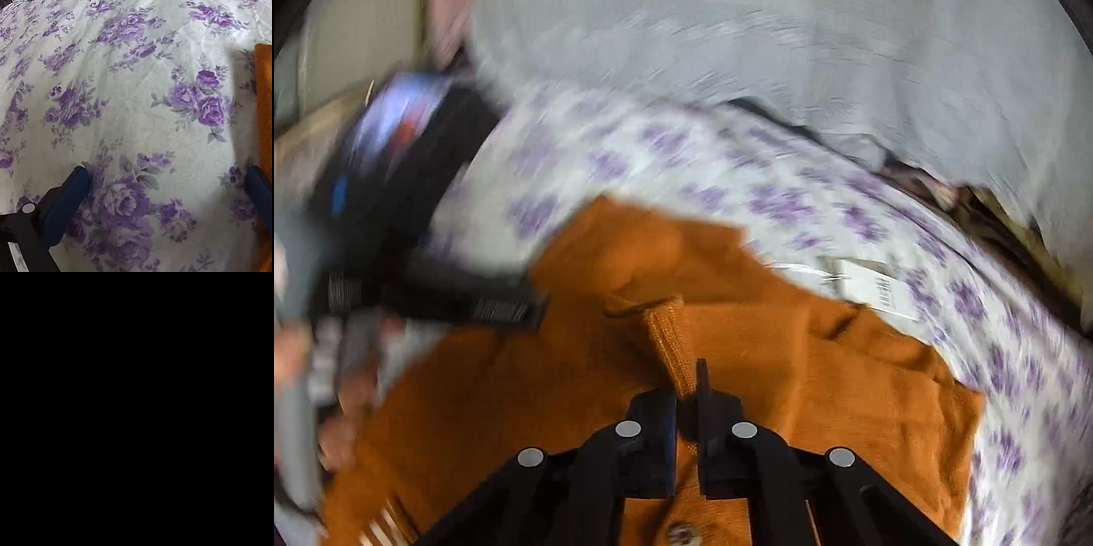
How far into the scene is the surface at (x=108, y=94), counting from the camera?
5 inches
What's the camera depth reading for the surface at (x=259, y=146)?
4 inches
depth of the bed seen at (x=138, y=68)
5 inches
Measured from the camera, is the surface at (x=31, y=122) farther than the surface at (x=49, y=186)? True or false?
True
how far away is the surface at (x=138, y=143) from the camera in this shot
4 inches
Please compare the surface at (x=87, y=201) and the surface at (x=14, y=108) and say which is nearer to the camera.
The surface at (x=87, y=201)
